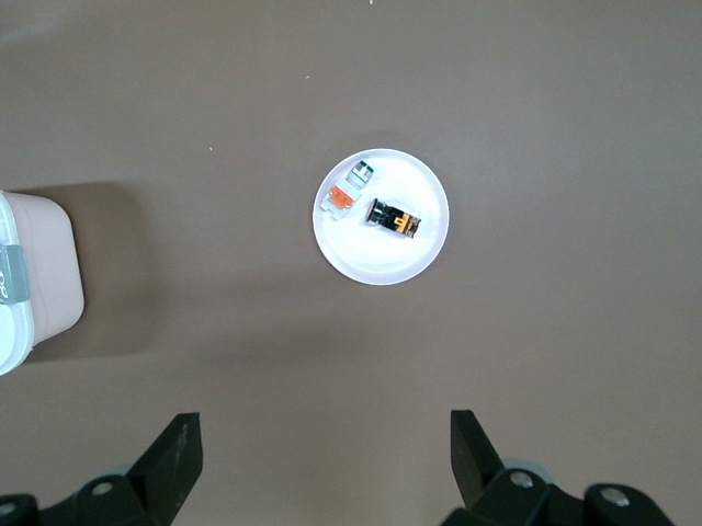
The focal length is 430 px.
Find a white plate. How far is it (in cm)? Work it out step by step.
Pixel: (373, 256)
Endpoints: (313, 217), (449, 217)
Apparent span = 449 - 313 = 136 px
True span ~ 18.6 cm
Depth = focal length * true span / apparent span = 430 * 18.6 / 136 = 58.8 cm
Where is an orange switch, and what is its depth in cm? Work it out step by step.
Pixel: (342, 197)
Endpoints: (330, 211), (369, 165)
Apparent span = sqrt((369 - 330)**2 + (211 - 165)**2) = 60 px
True span ~ 8.0 cm
Depth = focal length * true span / apparent span = 430 * 8.0 / 60 = 57.3 cm
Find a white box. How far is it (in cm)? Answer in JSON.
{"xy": [40, 275], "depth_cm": 52.9}
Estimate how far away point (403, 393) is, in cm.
62.1
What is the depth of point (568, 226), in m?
0.582
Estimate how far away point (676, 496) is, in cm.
61.6
